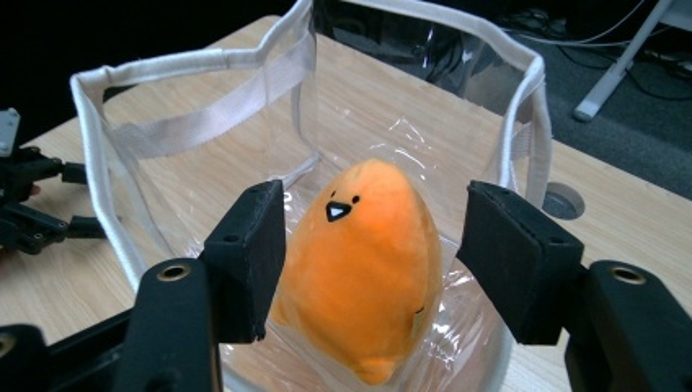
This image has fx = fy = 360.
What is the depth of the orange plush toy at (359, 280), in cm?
23.2
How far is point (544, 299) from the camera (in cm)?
7.5
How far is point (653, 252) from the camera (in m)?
0.336
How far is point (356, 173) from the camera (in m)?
0.244
